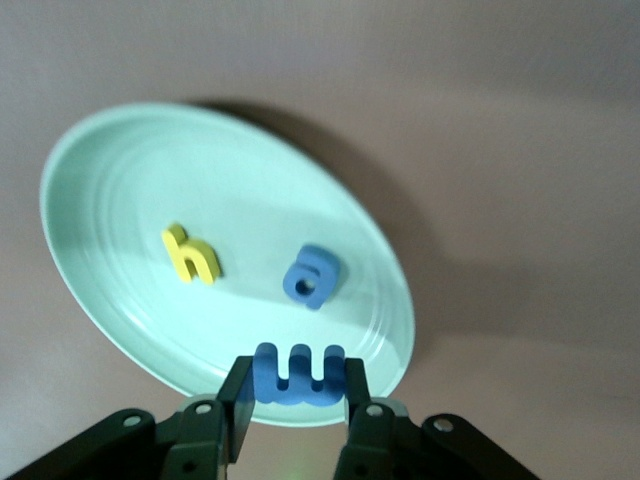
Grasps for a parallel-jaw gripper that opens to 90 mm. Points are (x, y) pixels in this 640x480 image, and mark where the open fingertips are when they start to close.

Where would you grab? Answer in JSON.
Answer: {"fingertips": [[272, 251], [353, 298]]}

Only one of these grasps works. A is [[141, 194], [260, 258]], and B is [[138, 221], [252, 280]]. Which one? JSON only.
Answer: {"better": "B", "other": "slips"}

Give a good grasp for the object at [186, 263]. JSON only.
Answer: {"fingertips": [[161, 249], [230, 252]]}

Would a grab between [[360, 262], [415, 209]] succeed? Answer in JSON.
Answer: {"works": false, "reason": "off_balance"}

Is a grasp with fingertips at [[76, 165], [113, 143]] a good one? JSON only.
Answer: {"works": false, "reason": "too_narrow"}

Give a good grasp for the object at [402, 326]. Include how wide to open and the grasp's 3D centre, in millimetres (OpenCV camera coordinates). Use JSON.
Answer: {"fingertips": [[57, 136], [119, 185]], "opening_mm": 36, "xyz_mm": [-116, -41, 191]}

